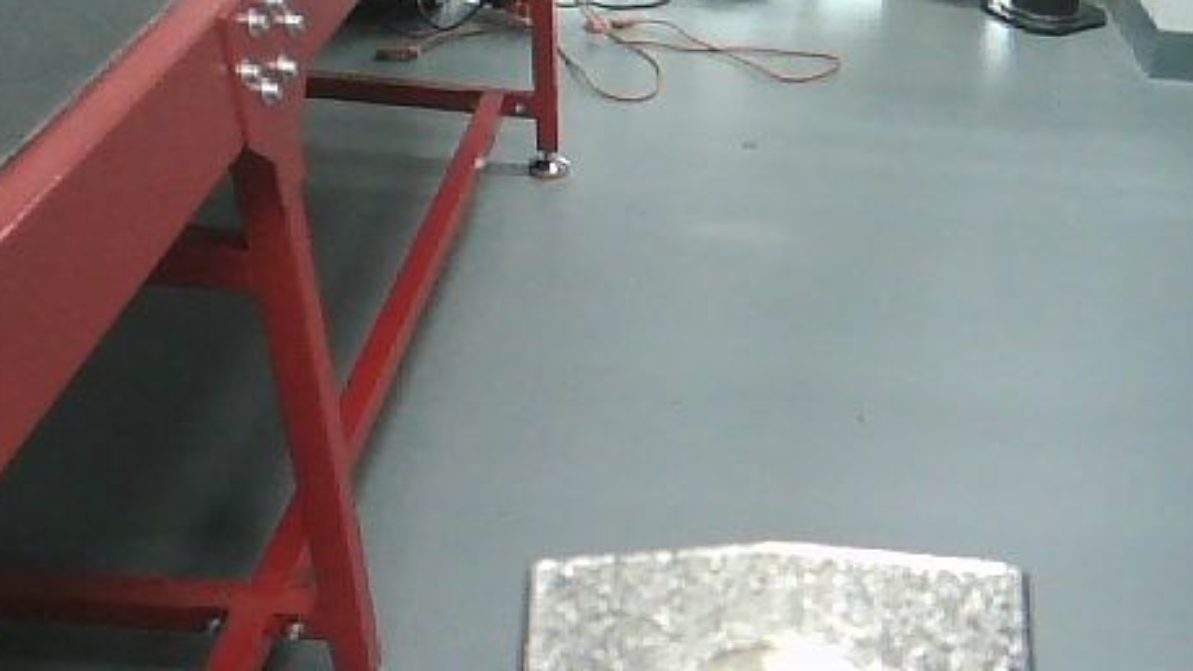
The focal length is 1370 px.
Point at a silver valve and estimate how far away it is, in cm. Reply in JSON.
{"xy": [776, 646], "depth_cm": 11.8}
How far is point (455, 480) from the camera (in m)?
1.77
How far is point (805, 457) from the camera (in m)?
1.91
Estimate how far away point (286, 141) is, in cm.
108.7
